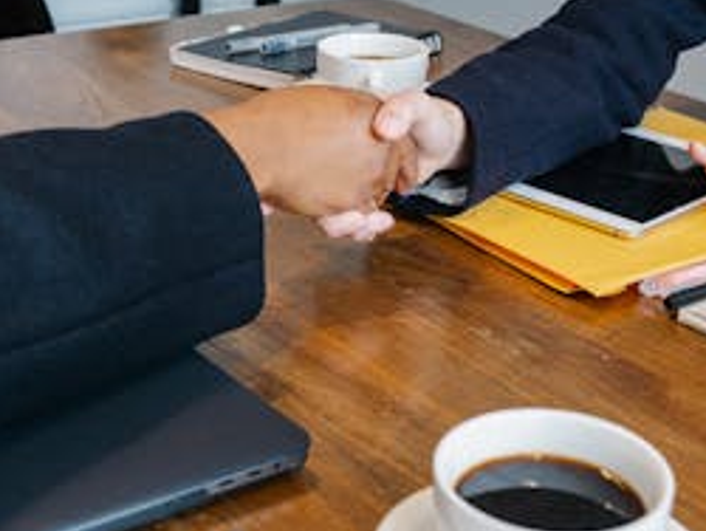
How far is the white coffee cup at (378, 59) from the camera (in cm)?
121.5
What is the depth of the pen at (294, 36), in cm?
142.0
